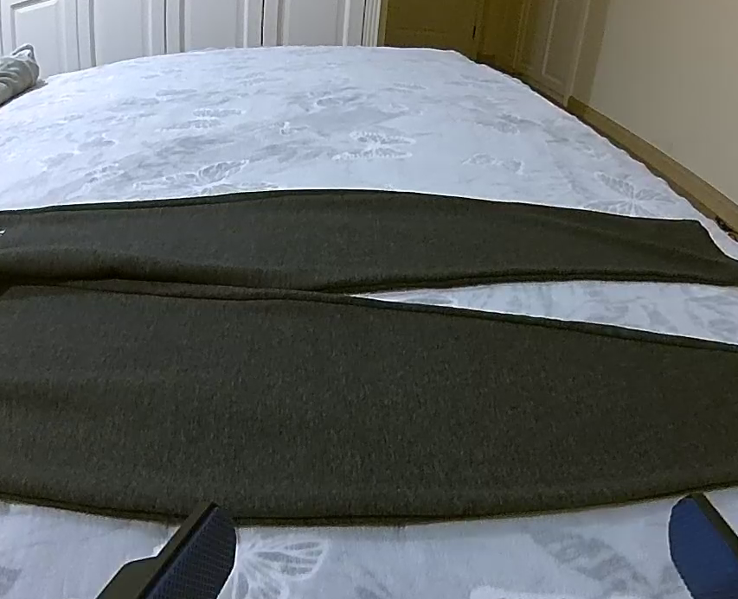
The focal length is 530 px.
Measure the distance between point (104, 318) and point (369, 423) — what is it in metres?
0.20

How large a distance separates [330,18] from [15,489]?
2135 millimetres

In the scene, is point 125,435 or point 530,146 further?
point 530,146

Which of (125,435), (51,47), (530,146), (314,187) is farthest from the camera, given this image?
(51,47)

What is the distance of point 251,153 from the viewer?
60.3cm

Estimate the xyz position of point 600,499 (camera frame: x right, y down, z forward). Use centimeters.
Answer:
(10.5, 9.1, 21.5)

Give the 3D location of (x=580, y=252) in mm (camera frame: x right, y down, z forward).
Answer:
(171, -40, 409)

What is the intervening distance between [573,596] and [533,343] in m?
0.16

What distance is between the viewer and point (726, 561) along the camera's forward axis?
7.1 cm

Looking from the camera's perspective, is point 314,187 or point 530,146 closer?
point 314,187

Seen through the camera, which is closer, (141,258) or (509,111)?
(141,258)

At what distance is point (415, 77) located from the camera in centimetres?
103.6

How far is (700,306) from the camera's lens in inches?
14.31

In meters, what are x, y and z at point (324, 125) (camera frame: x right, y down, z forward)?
(-0.065, -0.237, 0.701)

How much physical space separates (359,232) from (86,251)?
21.7 cm

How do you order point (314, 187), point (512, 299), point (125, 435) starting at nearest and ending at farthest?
point (125, 435), point (512, 299), point (314, 187)

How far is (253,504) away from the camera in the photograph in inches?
8.48

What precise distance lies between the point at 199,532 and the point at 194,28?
89.21 inches

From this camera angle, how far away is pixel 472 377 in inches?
11.25

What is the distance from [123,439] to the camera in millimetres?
242

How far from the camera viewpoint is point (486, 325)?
1.067 ft

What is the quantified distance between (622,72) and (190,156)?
2438 millimetres

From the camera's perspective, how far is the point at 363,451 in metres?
0.24
